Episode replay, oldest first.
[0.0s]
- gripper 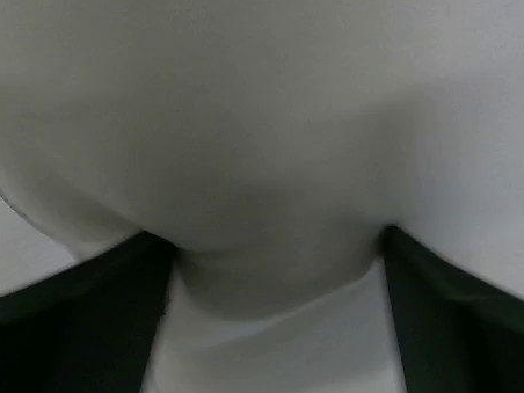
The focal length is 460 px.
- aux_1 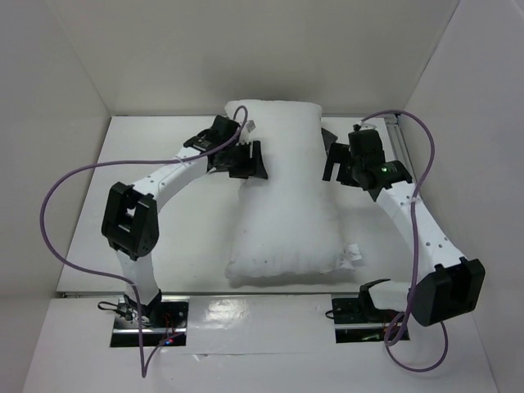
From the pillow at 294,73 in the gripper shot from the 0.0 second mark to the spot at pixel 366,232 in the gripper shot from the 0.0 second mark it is 5.1 cm.
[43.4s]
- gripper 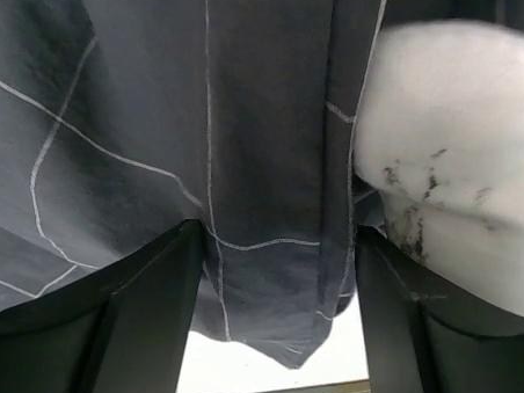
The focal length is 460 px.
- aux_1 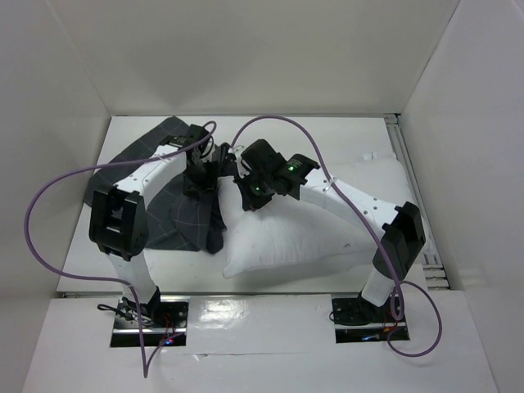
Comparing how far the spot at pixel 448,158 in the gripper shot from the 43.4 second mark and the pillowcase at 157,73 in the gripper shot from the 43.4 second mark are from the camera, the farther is the pillowcase at 157,73 in the gripper shot from the 43.4 second mark.
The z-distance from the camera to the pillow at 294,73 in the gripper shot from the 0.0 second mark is 10.7 cm.
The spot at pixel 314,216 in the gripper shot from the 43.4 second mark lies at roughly 14.0 cm from the camera.
